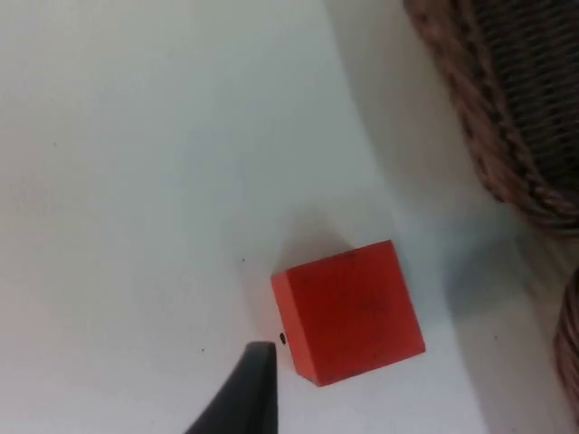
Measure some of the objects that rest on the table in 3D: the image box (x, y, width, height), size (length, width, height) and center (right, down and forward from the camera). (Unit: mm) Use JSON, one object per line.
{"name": "red cube", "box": [271, 241, 154, 145], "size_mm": [49, 48, 49], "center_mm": [22, 44, 252]}

